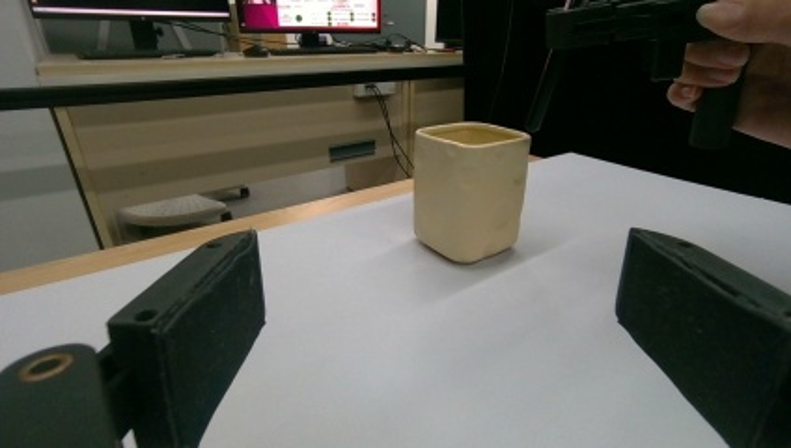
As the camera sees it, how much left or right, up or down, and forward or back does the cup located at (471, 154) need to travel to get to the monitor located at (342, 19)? 29.4 centimetres left; 83.7 centimetres up; 144.6 centimetres forward
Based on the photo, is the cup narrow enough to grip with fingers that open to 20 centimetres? yep
